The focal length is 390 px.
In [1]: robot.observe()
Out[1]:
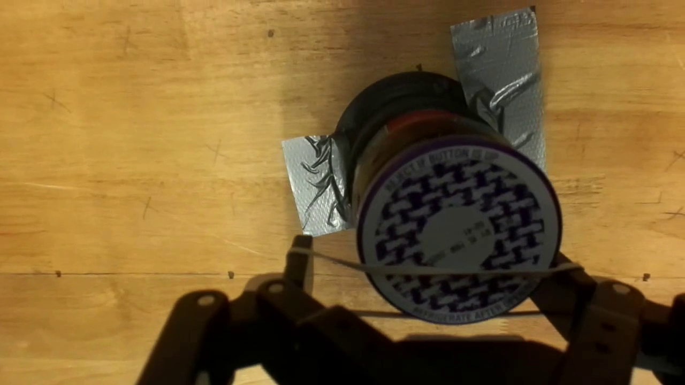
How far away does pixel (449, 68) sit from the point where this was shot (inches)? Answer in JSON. {"estimate_in": 9.4}
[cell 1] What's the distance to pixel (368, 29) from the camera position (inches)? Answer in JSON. {"estimate_in": 9.3}
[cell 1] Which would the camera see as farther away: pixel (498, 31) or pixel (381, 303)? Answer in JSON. {"estimate": "pixel (381, 303)"}
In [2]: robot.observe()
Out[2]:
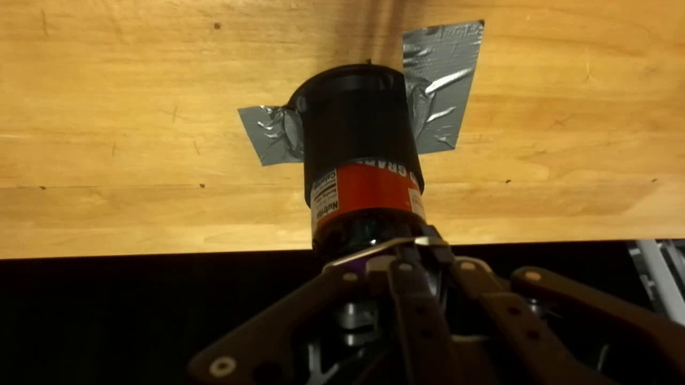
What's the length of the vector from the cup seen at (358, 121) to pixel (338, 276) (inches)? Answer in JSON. {"estimate_in": 5.6}
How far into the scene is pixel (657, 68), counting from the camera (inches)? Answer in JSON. {"estimate_in": 10.8}
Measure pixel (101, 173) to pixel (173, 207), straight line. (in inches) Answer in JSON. {"estimate_in": 2.9}
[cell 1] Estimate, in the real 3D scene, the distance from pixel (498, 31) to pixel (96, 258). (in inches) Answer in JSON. {"estimate_in": 12.5}
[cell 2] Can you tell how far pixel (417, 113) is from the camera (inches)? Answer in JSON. {"estimate_in": 11.4}
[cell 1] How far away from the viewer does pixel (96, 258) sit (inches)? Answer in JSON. {"estimate_in": 11.5}
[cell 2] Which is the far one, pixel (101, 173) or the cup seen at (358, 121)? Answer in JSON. {"estimate": "pixel (101, 173)"}
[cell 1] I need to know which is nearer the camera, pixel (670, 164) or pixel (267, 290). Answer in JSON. {"estimate": "pixel (267, 290)"}
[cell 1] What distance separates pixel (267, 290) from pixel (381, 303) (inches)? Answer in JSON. {"estimate_in": 7.6}
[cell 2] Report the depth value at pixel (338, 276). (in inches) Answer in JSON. {"estimate_in": 4.8}
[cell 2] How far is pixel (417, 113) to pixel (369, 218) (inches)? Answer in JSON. {"estimate_in": 4.4}
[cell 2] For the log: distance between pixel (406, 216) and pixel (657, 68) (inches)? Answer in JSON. {"estimate_in": 8.5}
